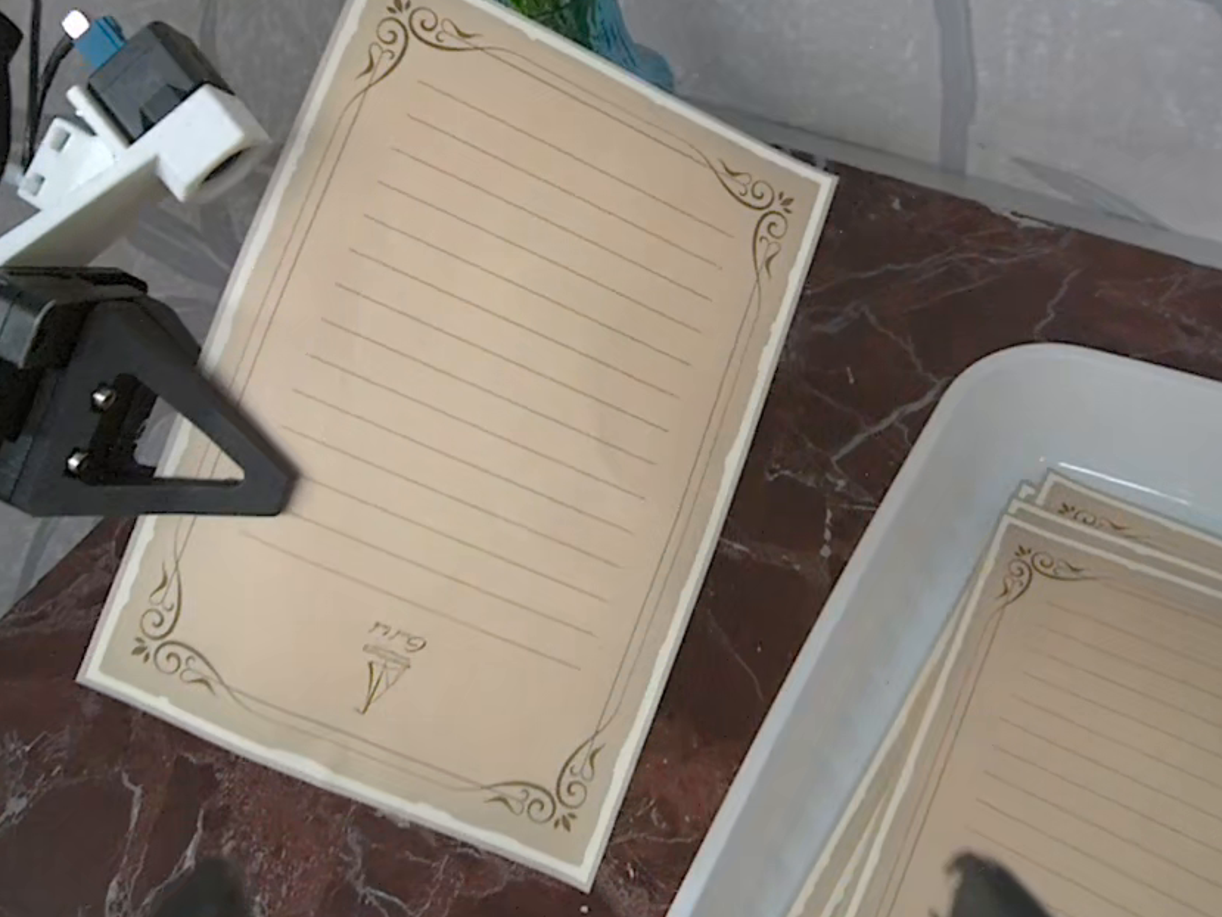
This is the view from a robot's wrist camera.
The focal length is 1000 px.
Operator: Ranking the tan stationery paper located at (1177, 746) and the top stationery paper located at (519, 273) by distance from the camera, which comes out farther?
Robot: tan stationery paper
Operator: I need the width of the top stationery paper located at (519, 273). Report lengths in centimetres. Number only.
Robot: 18.0
